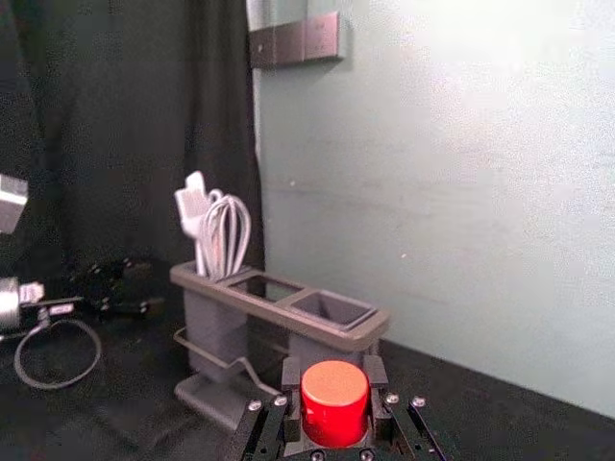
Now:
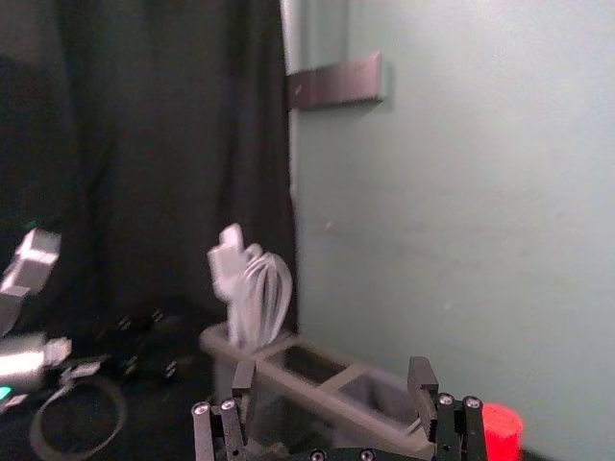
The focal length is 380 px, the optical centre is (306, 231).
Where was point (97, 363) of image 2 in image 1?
[70, 304]
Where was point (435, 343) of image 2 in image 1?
[392, 290]
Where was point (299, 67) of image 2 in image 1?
[261, 25]
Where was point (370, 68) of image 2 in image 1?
[329, 27]
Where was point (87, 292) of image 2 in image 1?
[54, 251]
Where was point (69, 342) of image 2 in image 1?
[41, 286]
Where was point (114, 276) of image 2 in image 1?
[81, 235]
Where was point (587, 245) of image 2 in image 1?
[523, 195]
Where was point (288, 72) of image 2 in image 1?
[251, 29]
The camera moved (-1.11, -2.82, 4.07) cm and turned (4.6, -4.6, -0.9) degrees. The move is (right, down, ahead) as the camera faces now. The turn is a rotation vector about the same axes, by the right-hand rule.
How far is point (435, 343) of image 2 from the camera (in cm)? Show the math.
Match in image 1: (392, 290)
Lens distortion: small
Without the rotation = (392, 290) rotated by (-4.6, 4.6, 0.9) degrees = (425, 325)
Shift in y = 325 - 343 = -18 px
Pixels from centre = 325 - 231 = 94 px
Depth = (focal length × move down - pixels from centre × move ahead) / shift = (380 × (-2.82) - 94 × 4.07) / (-18) = (-1071.6 - 382.58) / (-18) = -1454.18 / (-18) = 80.8 cm
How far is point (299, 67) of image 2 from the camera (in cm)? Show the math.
Match in image 1: (261, 25)
Lens distortion: small
Without the rotation = (261, 25) rotated by (-4.6, 4.6, 0.9) degrees = (296, 64)
Shift in x = 296 - 299 = -3 px, too small to triangulate
Depth ≈ 94.8 cm
